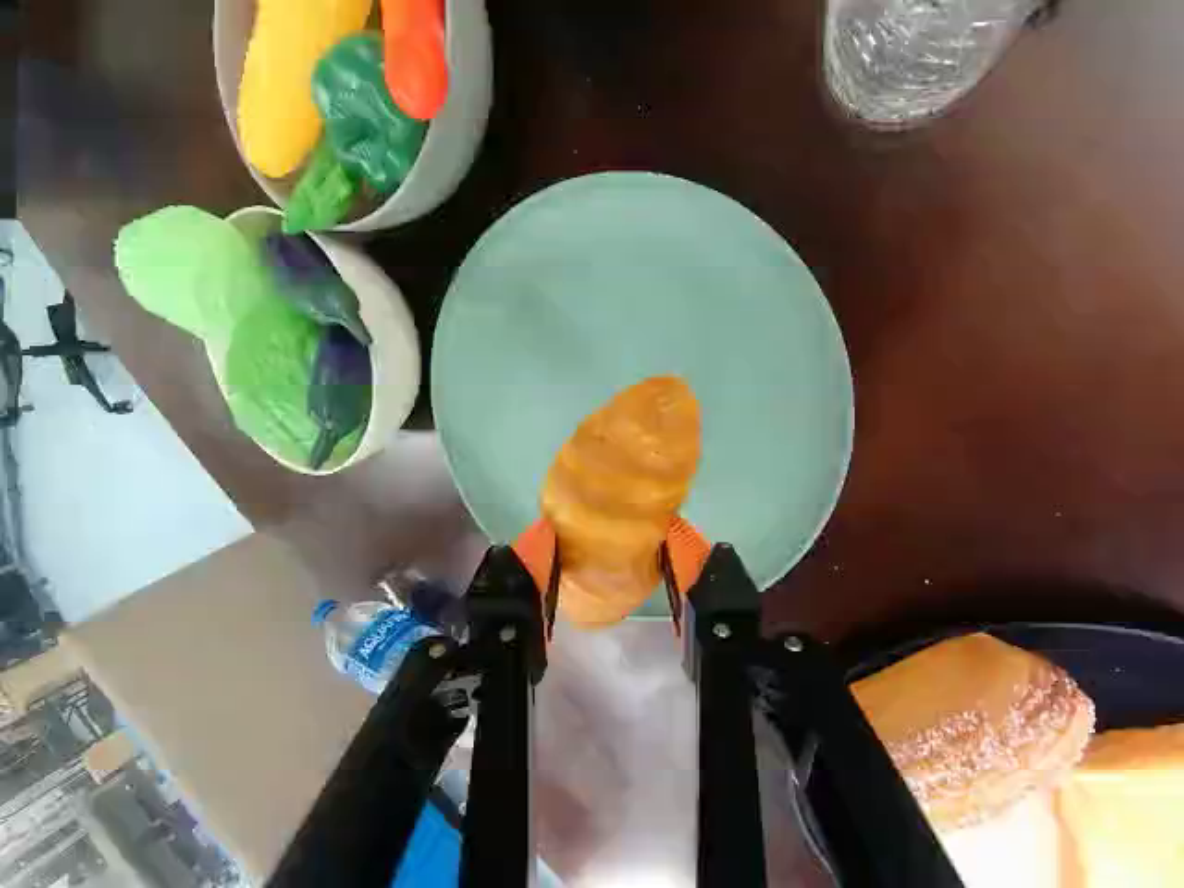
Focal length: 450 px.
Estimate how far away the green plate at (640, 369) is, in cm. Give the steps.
Physical size ≈ 24.5 cm
Edge pixels: (435, 333), (851, 406)
Apparent size = √((851 − 435)² + (406 − 333)²) = 422 px
Depth = focal length × physical size ÷ apparent size = 450 × 24.5 ÷ 422 = 26.1 cm
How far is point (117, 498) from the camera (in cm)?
230.3
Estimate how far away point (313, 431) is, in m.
0.25
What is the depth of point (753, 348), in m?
0.23
